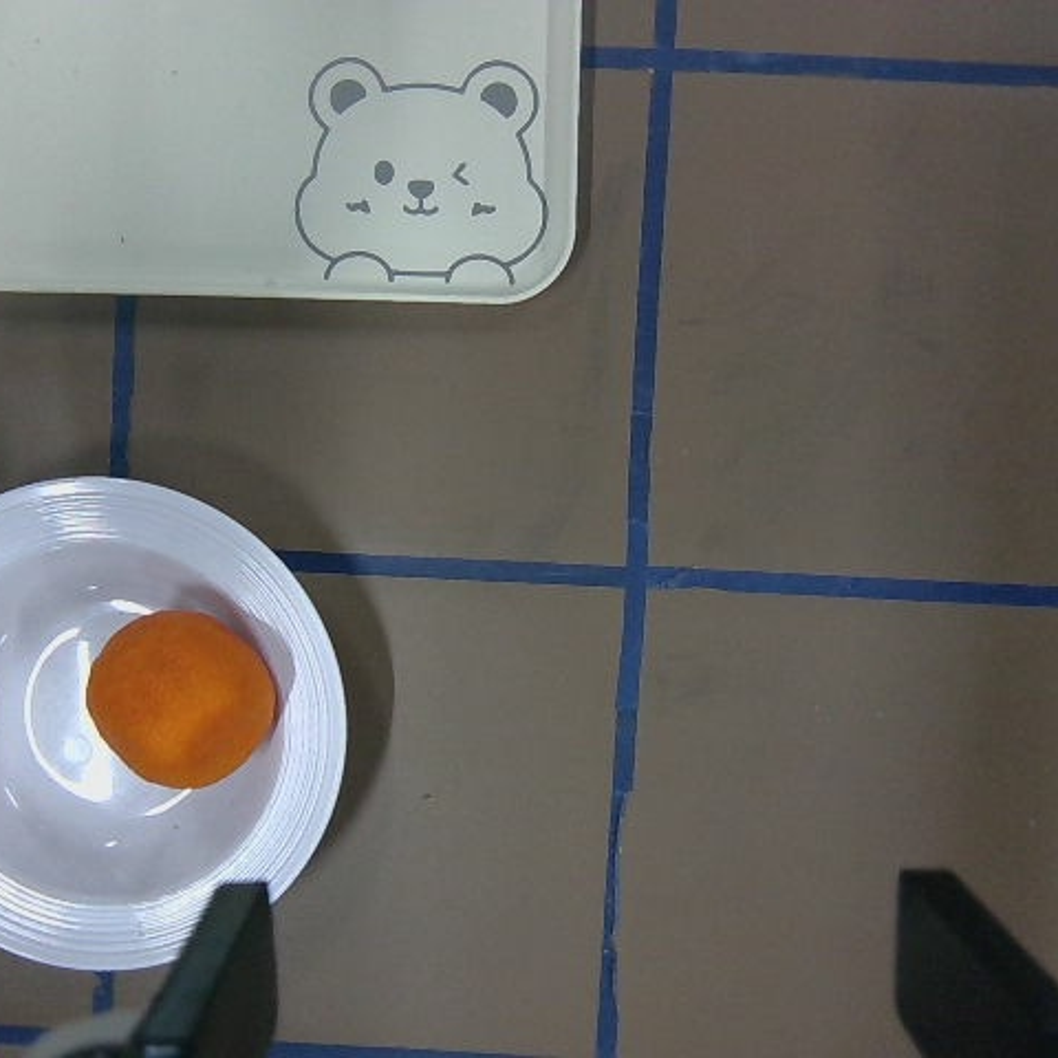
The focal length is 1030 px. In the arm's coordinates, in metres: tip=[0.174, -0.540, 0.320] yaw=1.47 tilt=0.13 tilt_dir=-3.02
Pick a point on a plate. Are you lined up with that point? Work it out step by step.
Plate: pixel (69, 860)
Where the gripper would land: (551, 661)
Gap right in the picture ~ -0.228 m
Gap up in the picture ~ -0.087 m
Picture right, in the arm's axes = (cos(yaw), sin(yaw)) = (cos(1.47), sin(1.47)) = (0.101, 0.995)
Picture up, in the arm's axes = (-sin(yaw), cos(yaw)) = (-0.995, 0.101)
Move = gap right * picture right + gap up * picture up = -0.228 * (0.101, 0.995) + (-0.087) * (-0.995, 0.101) = (0.064, -0.236) m
Target = tip + move = (0.174, -0.540) + (0.064, -0.236) = (0.238, -0.776) m
Length of the move = sqrt(0.064**2 + (-0.236)**2) = 0.245 m
Lined up (within 0.02 m)? 0.245 >= 0.02, so no
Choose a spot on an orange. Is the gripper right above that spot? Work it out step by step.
Orange: pixel (181, 695)
Where the gripper would land: (551, 661)
Gap right in the picture ~ -0.153 m
Gap up in the picture ~ -0.003 m
Picture right, in the arm's axes = (cos(yaw), sin(yaw)) = (cos(1.47), sin(1.47)) = (0.101, 0.995)
Picture up, in the arm's axes = (-sin(yaw), cos(yaw)) = (-0.995, 0.101)
Move = gap right * picture right + gap up * picture up = -0.153 * (0.101, 0.995) + (-0.003) * (-0.995, 0.101) = (-0.012, -0.153) m
Target = tip + move = (0.174, -0.540) + (-0.012, -0.153) = (0.162, -0.693) m
Length of the move = sqrt((-0.012)**2 + (-0.153)**2) = 0.153 m
Lined up (within 0.02 m)? 0.153 >= 0.02, so no
